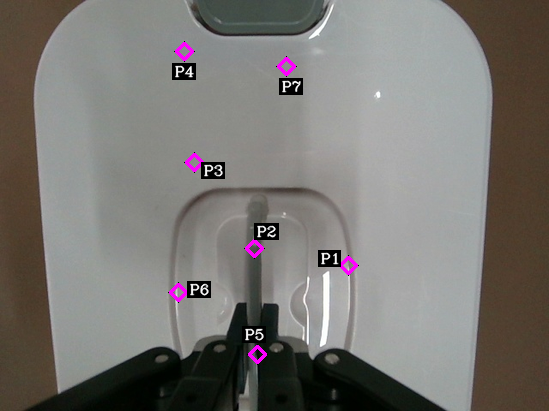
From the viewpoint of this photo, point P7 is 17.5 cm away.
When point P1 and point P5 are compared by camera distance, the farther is point P1.
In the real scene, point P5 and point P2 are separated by 6.5 cm, point to point.
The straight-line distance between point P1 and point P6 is 10.1 cm.
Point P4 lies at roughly 17.3 cm from the camera.
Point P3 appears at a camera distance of 18.5 cm.
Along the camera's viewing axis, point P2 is 18.3 cm out.
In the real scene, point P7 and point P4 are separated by 5.4 cm, point to point.
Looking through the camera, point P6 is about 19.5 cm away.
